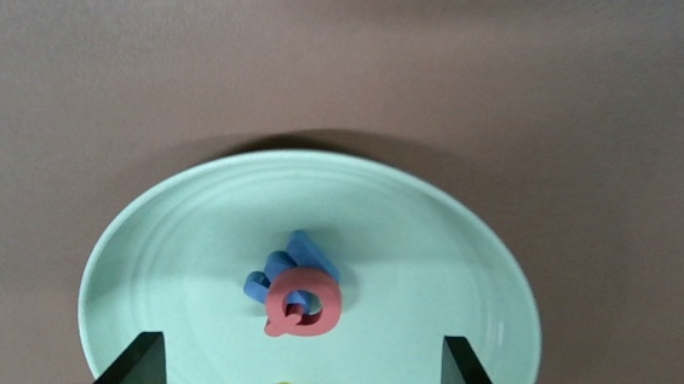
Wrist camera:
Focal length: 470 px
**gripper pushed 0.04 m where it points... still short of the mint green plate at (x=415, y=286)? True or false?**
true

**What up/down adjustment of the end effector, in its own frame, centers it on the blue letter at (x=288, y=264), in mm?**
23 up

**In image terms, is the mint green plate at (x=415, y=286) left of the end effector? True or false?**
false

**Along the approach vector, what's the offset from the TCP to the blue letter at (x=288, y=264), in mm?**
40

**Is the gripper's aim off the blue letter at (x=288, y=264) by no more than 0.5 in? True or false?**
false

